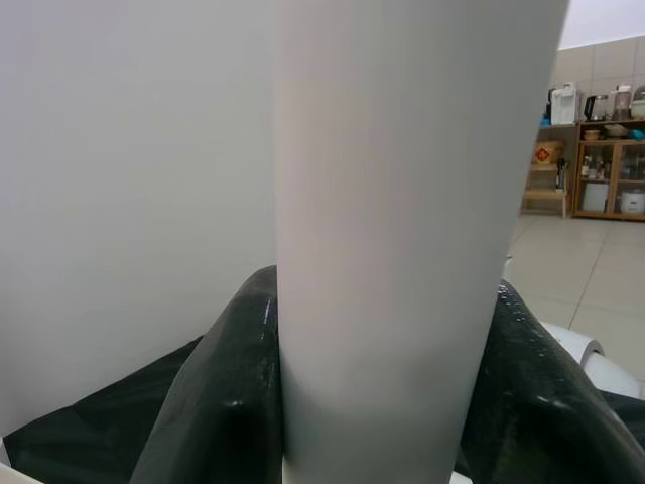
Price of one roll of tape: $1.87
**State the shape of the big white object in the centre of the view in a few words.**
Tall and roughly cylindrical

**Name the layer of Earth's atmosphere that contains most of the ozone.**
The stratosphere

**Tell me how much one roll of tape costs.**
One roll of tape costs $1.87.

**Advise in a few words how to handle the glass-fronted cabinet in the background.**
Open its doors gently

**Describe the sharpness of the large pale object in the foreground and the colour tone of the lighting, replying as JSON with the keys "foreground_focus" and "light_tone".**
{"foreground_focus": "blurry", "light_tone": "cool"}

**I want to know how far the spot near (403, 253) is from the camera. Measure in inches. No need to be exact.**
2 inches

